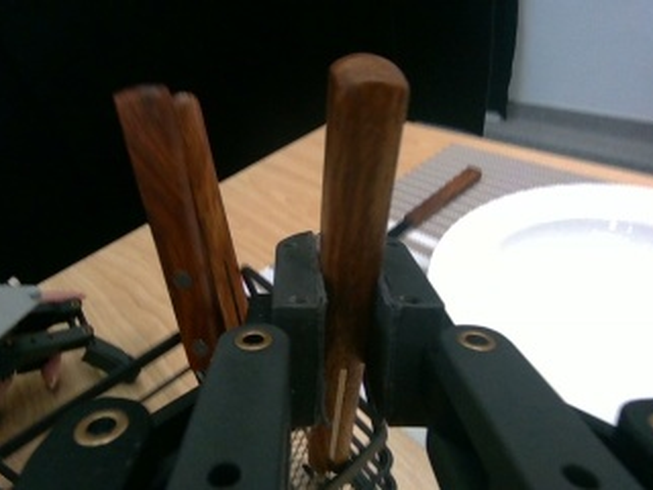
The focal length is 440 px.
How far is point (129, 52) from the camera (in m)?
1.052
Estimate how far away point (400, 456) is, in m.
0.240
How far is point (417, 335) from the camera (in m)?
0.076
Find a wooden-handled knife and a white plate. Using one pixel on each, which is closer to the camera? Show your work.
Wooden-handled knife: pixel (160, 117), depth ≈ 13.3 cm
White plate: pixel (580, 266), depth ≈ 30.7 cm
Compare the depths: 13.3 < 30.7
Closer: wooden-handled knife
